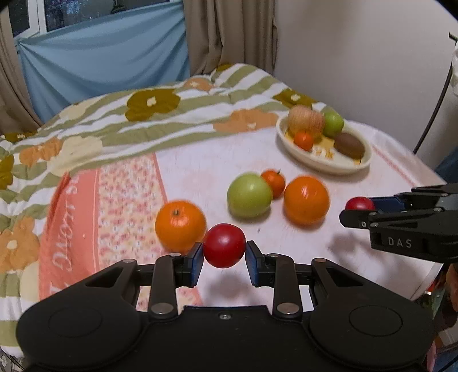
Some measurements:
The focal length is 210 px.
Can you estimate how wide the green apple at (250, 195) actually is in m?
Approx. 0.054 metres
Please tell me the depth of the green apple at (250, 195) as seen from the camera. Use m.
Approx. 0.244 metres
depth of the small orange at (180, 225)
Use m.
Approx. 0.217 metres
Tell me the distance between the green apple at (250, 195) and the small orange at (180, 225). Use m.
Approx. 0.086 metres
